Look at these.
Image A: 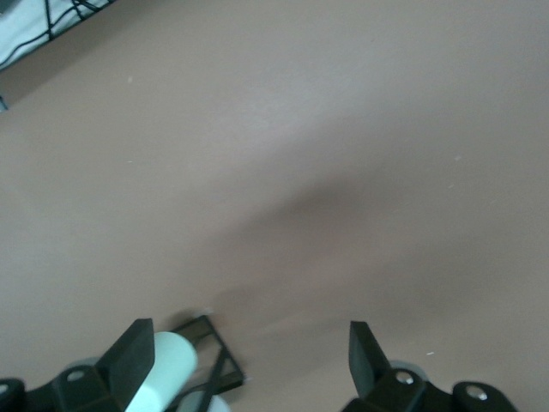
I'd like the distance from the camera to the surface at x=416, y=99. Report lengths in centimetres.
42.7 centimetres

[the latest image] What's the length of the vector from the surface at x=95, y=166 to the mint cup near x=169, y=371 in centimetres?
30.0 centimetres

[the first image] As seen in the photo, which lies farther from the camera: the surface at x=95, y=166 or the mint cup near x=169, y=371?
the surface at x=95, y=166

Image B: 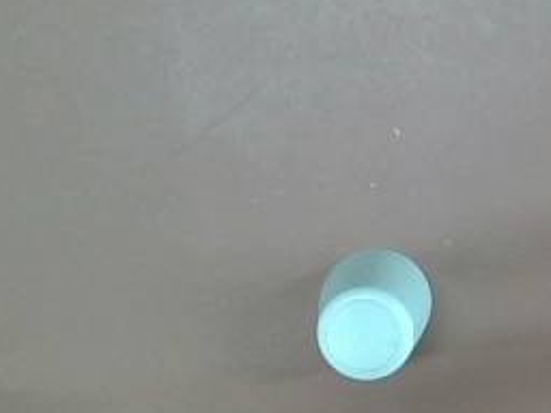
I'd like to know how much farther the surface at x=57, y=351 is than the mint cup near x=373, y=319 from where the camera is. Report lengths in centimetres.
13.3 centimetres

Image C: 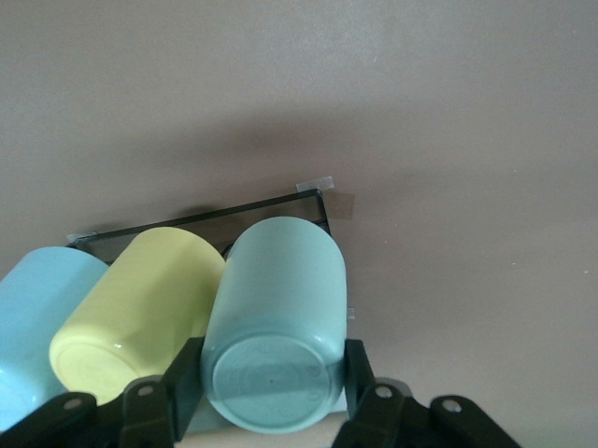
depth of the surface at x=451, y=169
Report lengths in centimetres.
29.6 centimetres

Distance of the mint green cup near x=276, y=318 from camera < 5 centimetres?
nope

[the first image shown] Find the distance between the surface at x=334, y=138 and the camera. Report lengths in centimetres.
44.6 centimetres

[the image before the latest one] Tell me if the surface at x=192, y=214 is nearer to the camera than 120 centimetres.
yep

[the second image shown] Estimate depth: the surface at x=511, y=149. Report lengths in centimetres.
53.5 centimetres

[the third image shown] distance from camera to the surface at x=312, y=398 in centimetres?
13.5 centimetres

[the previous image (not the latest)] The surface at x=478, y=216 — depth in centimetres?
54.4 centimetres

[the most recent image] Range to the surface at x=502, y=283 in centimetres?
33.7 centimetres

